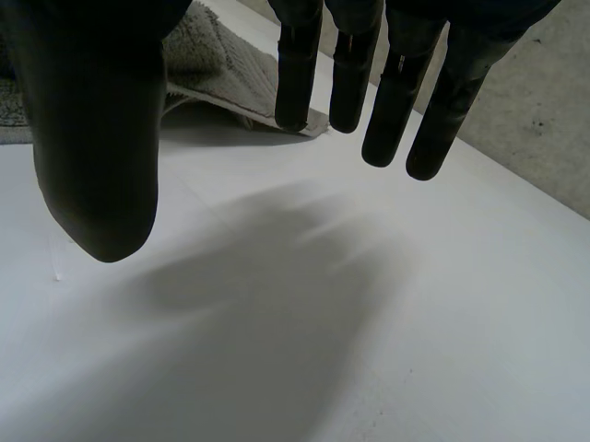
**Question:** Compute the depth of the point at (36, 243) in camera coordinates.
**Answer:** 0.132 meters

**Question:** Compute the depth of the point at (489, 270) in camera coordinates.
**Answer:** 0.252 meters

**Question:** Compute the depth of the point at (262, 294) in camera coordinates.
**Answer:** 0.155 meters

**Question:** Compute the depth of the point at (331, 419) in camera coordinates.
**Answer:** 0.124 meters

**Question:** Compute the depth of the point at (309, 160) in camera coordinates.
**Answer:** 0.270 meters

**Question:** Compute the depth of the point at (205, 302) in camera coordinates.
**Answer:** 0.141 meters

